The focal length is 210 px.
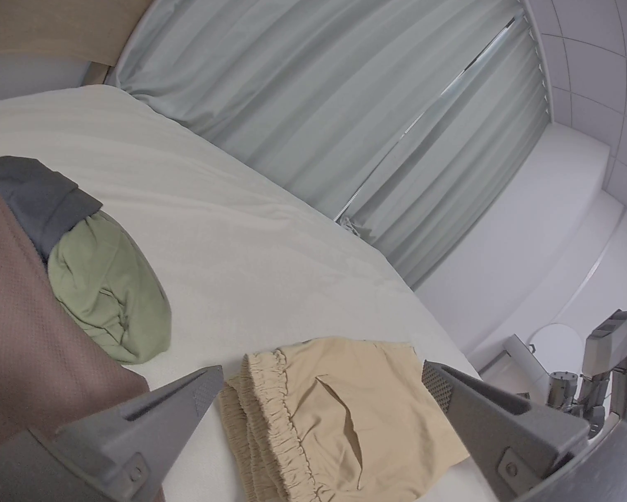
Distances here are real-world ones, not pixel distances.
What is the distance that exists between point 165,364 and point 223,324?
80 millimetres

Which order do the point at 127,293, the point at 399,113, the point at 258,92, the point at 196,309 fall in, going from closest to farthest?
1. the point at 127,293
2. the point at 196,309
3. the point at 258,92
4. the point at 399,113

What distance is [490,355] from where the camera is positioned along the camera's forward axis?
1.65 m

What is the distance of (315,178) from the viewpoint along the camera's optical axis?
3.908ft

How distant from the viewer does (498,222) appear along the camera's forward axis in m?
1.72

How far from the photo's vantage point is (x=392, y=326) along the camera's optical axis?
54.6cm

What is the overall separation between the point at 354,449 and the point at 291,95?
1184 mm

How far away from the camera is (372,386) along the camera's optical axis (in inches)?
9.53

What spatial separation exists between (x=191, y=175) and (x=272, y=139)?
2.171ft

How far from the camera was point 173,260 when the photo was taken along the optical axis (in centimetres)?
23.8

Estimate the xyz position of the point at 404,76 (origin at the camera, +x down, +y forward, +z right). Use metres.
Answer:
(-0.966, 0.933, 0.491)

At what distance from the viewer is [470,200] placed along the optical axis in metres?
1.64

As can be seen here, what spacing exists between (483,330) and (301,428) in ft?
7.90

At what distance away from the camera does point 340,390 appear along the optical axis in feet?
0.64

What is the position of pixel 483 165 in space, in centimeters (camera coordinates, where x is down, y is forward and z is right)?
(-73.9, 144.7, 142.7)

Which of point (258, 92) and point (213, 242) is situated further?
point (258, 92)

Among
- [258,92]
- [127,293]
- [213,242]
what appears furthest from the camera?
[258,92]

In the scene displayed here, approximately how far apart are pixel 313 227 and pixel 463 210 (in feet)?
5.33

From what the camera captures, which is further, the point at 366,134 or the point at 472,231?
the point at 472,231

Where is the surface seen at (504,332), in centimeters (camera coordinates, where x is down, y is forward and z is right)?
(80.6, 160.4, 193.4)

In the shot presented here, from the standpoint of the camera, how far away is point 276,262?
0.41 m

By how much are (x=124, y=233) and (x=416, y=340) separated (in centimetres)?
70.8

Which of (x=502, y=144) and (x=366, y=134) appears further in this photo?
(x=502, y=144)
